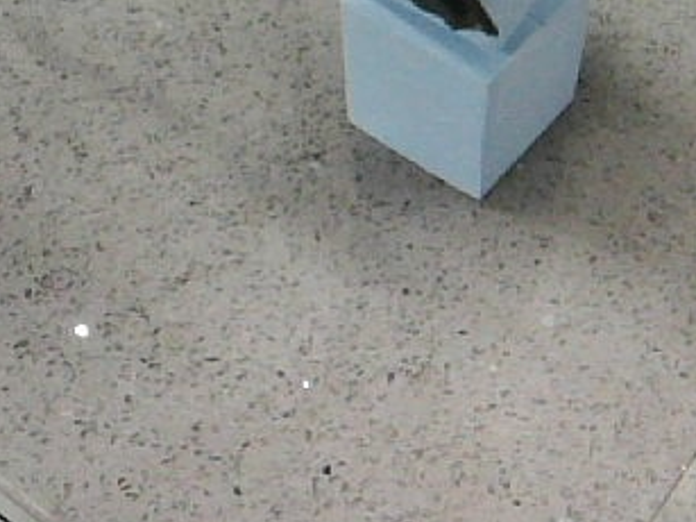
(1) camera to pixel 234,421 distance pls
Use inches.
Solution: approx. 13.4 in
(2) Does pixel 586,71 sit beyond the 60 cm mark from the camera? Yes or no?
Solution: no
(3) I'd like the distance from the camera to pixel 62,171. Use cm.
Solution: approx. 39.9 cm
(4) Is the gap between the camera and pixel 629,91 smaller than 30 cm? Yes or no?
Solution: no
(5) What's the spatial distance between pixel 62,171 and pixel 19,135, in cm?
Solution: approx. 2.4 cm
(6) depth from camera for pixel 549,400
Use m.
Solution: approx. 0.339 m
